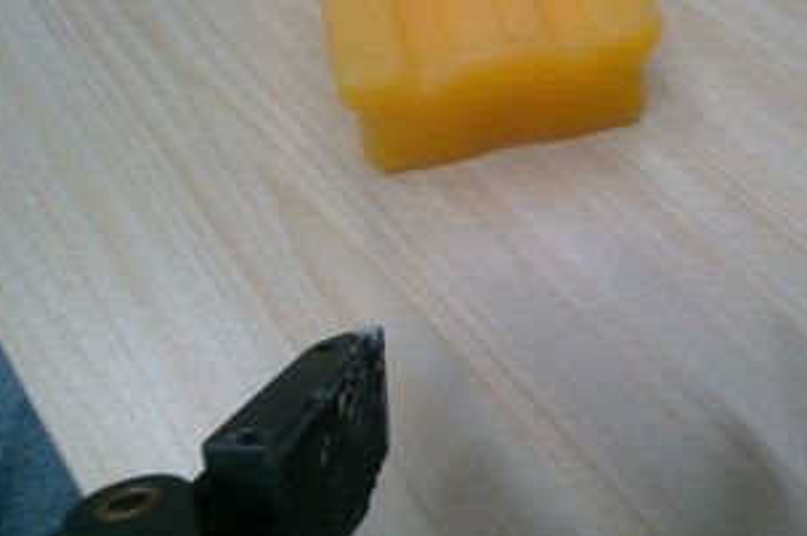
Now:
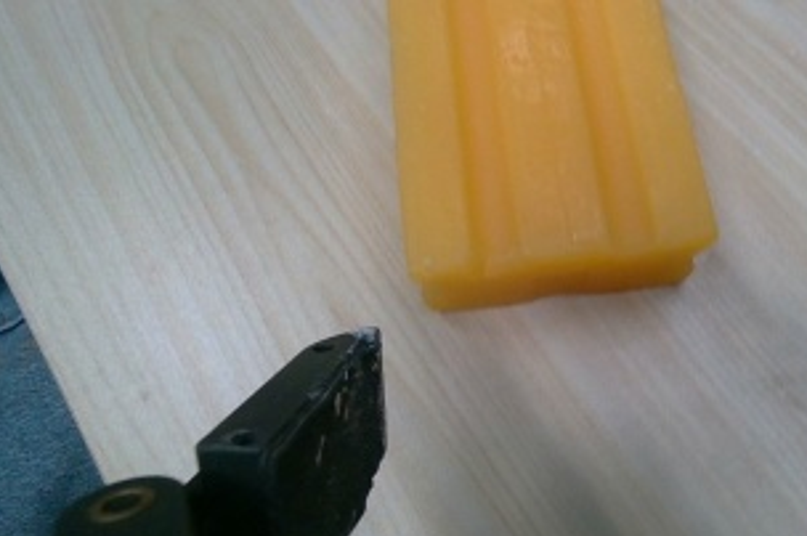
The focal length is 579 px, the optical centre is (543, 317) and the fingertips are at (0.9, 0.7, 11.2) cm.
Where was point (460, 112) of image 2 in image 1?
out of view
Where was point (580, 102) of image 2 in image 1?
out of view
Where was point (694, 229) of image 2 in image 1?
[633, 18]
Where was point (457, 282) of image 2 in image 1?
[392, 103]
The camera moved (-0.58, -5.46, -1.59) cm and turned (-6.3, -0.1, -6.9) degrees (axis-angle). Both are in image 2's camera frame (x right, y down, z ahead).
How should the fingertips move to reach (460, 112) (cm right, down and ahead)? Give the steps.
Match in image 1: out of view, so can't triangulate
Depth ≈ 14.0 cm
Right of the camera = (x - centre x) × depth / focal length = (460 - 543) × 14.0 / 579 = -2.0 cm
Down from the camera = (y - centre y) × depth / focal length = (112 - 317) × 14.0 / 579 = -5.0 cm
Offset = (right, down, depth) - fingertips = (-2.0, -5.0, 14.0) - (0.9, 0.7, 11.2) = (-2.9, -5.7, 2.8) cm
Is that point where the fingertips would close? no
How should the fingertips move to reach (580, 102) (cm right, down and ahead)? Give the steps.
Match in image 1: out of view, so can't triangulate
Depth ≈ 14.2 cm
Right of the camera = (x - centre x) × depth / focal length = (580 - 543) × 14.2 / 579 = 0.9 cm
Down from the camera = (y - centre y) × depth / focal length = (102 - 317) × 14.2 / 579 = -5.3 cm
Offset = (right, down, depth) - fingertips = (0.9, -5.3, 14.2) - (0.9, 0.7, 11.2) = (0.0, -6.0, 3.0) cm
Is that point where the fingertips would close? no
